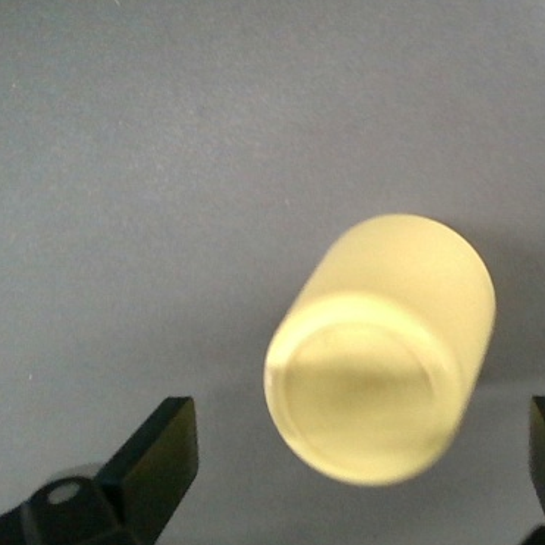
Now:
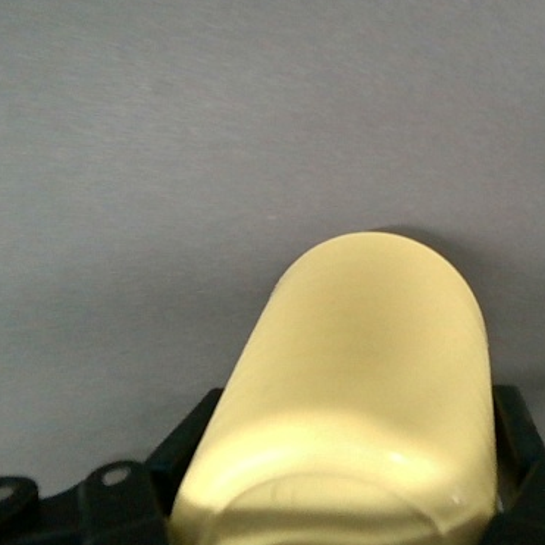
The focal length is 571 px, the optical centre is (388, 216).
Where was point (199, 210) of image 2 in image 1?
[230, 197]
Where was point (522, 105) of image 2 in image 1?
[458, 103]
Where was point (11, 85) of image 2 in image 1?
[96, 116]
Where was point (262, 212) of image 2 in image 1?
[275, 195]
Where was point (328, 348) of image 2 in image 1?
[315, 276]
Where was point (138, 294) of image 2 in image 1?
[190, 262]
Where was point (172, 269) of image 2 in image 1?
[214, 242]
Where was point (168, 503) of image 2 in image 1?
on the gripper
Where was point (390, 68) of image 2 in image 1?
[360, 83]
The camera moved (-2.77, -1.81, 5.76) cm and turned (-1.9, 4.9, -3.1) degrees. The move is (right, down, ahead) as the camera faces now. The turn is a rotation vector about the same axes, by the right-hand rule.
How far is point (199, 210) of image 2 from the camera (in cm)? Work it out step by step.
In image 1: (230, 197)
Lens distortion: small
Without the rotation = (230, 197) rotated by (1.9, -4.9, 3.1) degrees = (178, 167)
Shift in y = 167 − 210 = -43 px
Pixels from centre = 167 − 216 = -49 px
Depth = (focal length × move down − pixels from centre × move ahead) ÷ shift = (571 × (-1.81) − (-49) × 5.76) ÷ (-43) = (-1033.51 − (-282.24)) ÷ (-43) = -751.27 ÷ (-43) = 17.5 cm
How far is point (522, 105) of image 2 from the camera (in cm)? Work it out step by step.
In image 1: (458, 103)
Lens distortion: small
Without the rotation = (458, 103) rotated by (1.9, -4.9, 3.1) degrees = (416, 87)
Shift in x = 416 − 522 = -106 px
Pixels from centre = 416 − 388 = 28 px
Depth = (focal length × move right − pixels from centre × move ahead) ÷ shift = (571 × (-2.77) − 28 × 5.76) ÷ (-106) = (-1581.67 − 161.28) ÷ (-106) = -1742.95 ÷ (-106) = 16.4 cm
